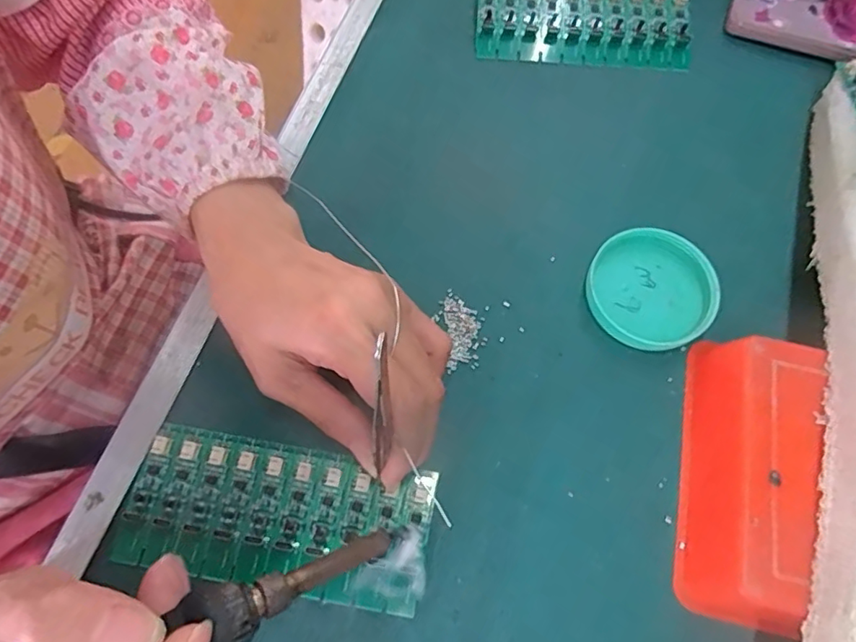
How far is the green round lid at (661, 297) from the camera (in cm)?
29.7
